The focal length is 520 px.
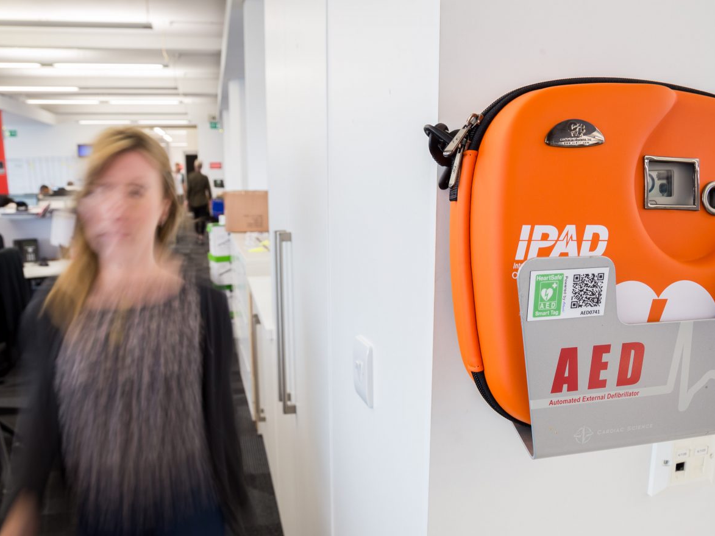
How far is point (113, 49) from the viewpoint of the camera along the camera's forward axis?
7592mm

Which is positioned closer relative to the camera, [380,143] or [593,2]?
[593,2]

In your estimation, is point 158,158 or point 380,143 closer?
point 380,143

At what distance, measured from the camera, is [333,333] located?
1.03 m

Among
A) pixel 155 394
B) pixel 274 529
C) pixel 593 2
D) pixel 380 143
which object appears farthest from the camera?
pixel 274 529

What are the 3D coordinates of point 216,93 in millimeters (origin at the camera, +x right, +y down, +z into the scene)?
(-3046, -3774, 11279)

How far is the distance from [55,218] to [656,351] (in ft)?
9.08

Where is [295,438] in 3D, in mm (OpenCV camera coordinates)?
(-193, 534, 1622)

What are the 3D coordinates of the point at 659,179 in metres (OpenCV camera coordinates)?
(0.29, -0.09, 0.49)

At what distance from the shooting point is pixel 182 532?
1225 millimetres

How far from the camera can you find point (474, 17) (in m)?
0.52

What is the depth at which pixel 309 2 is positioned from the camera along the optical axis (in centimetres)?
110

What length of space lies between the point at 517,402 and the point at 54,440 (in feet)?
3.74

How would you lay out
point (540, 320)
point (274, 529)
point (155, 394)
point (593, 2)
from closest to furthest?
point (540, 320), point (593, 2), point (155, 394), point (274, 529)

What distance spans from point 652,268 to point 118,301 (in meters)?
1.18

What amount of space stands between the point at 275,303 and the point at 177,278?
0.32 m

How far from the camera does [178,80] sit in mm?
10253

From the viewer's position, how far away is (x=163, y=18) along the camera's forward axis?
21.3 ft

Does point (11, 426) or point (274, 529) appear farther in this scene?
point (11, 426)

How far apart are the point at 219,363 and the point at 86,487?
40 centimetres

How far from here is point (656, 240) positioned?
0.50 metres

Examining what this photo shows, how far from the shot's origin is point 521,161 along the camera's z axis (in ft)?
1.43

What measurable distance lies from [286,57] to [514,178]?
3.77 feet
